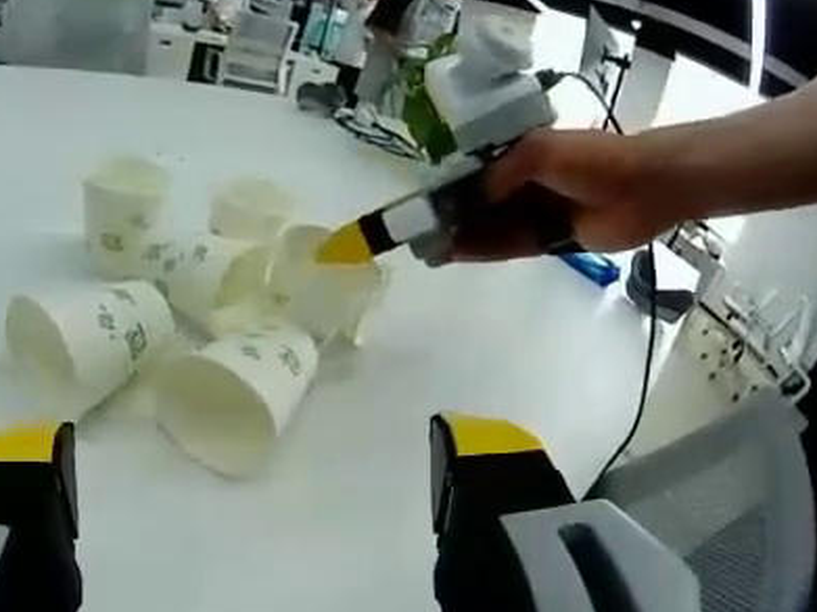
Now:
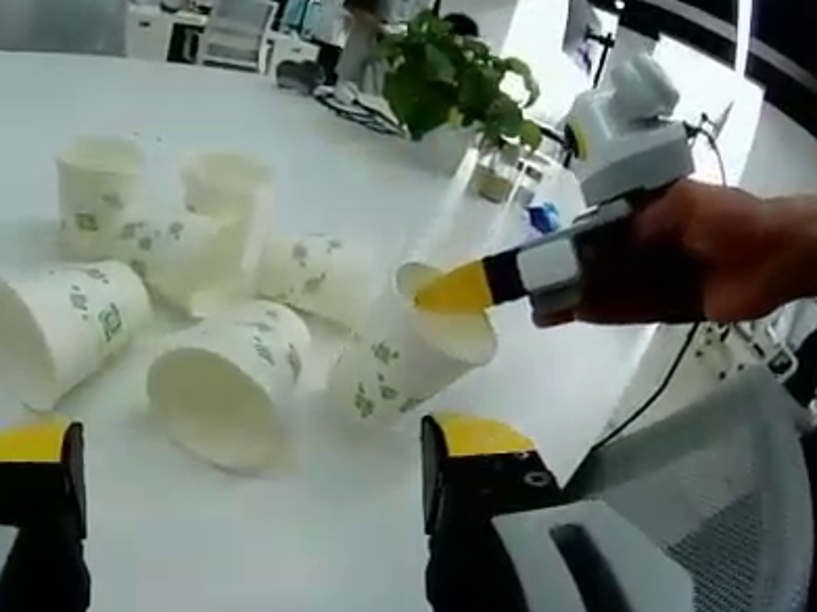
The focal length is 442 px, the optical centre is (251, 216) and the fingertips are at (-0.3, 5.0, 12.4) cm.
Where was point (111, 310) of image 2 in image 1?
[137, 330]
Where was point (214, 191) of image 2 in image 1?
[238, 214]
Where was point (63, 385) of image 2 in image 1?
[88, 402]
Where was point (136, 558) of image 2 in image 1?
[143, 568]
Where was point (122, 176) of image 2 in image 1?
[147, 198]
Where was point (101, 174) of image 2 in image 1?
[127, 195]
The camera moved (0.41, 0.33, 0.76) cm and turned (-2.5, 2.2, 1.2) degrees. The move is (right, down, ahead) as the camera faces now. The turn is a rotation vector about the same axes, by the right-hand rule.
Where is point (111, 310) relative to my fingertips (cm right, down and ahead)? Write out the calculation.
In image 1: (137, 330)
Lens distortion: too large to triangulate
Estimated depth ≈ 22.4 cm
Right of the camera ≈ -7.5 cm
Down from the camera ≈ 5.0 cm
Offset = (right, down, depth) - fingertips = (-7.5, 5.0, 22.4) - (-0.3, 5.0, 12.4) = (-7.2, 0.0, 10.0) cm
Between the fingers? no
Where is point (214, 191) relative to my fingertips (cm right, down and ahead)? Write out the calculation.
In image 1: (238, 214)
Lens distortion: small
With the camera's turn undone = (238, 214) rotated by (2.5, -2.2, -1.2) degrees = (221, 195)
Parallax in x = 221 - 214 = 7 px, too small to triangulate
Estimated depth ≈ 31.6 cm
Right of the camera = (x - centre x) * depth / focal length = (214 - 251) * 31.6 / 442 = -2.6 cm
Down from the camera = (y - centre y) * depth / focal length = (191 - 216) * 31.6 / 442 = -1.8 cm
Offset = (right, down, depth) - fingertips = (-2.6, -1.8, 31.6) - (-0.3, 5.0, 12.4) = (-2.3, -6.8, 19.2) cm
Between the fingers? no
